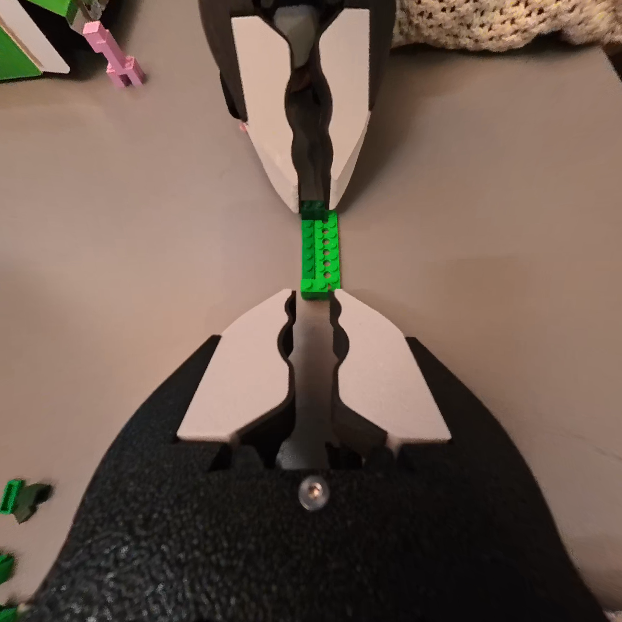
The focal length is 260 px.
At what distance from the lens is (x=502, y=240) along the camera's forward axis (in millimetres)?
167

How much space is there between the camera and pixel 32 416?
0.525 feet

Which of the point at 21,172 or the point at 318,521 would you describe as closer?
the point at 318,521

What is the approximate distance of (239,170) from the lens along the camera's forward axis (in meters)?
0.203

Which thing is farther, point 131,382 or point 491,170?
point 491,170

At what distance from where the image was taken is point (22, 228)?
20.5cm

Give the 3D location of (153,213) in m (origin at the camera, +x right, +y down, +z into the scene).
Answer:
(-0.119, -0.074, 0.198)

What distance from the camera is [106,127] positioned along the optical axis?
0.755 ft

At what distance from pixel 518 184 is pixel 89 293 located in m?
0.305

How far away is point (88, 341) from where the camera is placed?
0.563ft

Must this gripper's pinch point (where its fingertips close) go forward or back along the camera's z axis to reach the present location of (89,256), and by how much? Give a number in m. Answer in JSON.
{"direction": "forward", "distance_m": 0.047}

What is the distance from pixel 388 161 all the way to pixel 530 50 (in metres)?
0.159

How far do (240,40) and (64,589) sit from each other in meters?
0.195

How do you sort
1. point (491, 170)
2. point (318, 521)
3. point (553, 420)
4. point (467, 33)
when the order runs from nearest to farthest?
point (318, 521)
point (553, 420)
point (491, 170)
point (467, 33)

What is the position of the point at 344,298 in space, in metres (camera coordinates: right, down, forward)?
(0.015, -0.006, 0.118)

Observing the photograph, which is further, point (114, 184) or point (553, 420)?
point (114, 184)

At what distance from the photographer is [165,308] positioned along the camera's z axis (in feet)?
0.571

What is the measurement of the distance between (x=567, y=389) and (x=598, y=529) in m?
0.061

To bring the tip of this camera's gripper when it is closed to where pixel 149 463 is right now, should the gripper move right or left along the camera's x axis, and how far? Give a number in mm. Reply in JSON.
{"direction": "left", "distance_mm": 36}

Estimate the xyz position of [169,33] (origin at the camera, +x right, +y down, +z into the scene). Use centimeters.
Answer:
(-14.2, -27.8, 26.1)

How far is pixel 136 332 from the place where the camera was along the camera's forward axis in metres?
0.170

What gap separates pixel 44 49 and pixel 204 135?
0.166 meters

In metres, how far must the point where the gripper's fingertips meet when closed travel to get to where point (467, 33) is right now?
0.247

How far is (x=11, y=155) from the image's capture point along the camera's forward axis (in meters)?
0.230

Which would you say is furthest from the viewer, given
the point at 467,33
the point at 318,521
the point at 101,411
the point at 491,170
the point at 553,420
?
the point at 467,33

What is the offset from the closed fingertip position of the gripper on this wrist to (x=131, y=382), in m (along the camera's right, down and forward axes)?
(-0.111, 0.053, 0.017)

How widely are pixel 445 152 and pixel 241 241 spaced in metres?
0.161
